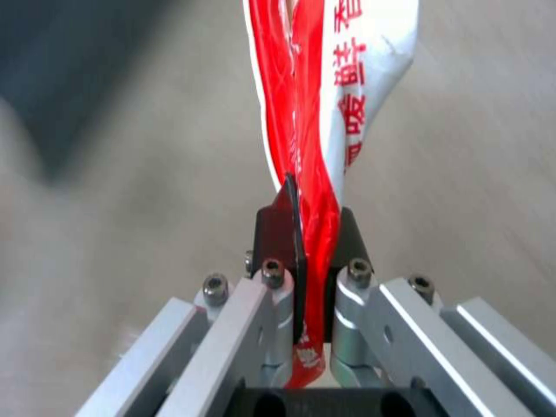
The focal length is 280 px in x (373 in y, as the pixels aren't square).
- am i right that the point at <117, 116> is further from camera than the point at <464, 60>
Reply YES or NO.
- YES
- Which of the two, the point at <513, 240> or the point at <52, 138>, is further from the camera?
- The point at <52, 138>
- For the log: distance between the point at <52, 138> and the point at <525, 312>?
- 76.4 centimetres
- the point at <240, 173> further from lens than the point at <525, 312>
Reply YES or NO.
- YES
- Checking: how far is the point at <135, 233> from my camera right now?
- 44.4 centimetres
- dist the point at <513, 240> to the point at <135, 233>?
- 47.1 centimetres
